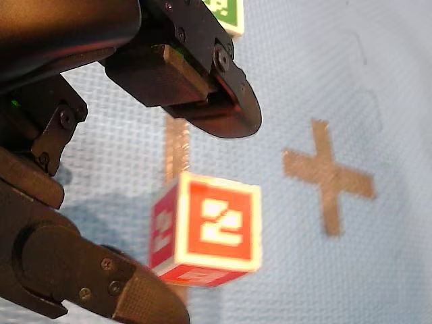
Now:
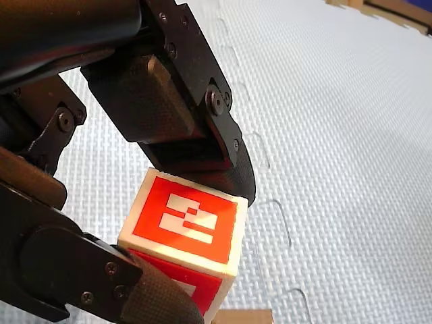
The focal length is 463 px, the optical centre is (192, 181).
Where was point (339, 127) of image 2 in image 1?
[404, 63]
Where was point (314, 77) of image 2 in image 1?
[386, 14]
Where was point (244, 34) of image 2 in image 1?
out of view
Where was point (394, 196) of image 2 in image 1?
out of view
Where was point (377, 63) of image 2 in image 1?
out of view
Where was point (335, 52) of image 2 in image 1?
out of view
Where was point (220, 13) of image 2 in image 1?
out of view
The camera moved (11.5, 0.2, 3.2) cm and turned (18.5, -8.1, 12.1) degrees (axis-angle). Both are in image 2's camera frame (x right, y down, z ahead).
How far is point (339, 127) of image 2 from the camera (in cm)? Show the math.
In image 1: (404, 63)
Lens distortion: too large to triangulate
Depth by eye ≈ 30.1 cm
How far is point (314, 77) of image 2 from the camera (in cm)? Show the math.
In image 1: (386, 14)
Lens distortion: too large to triangulate
Depth by eye ≈ 34.3 cm
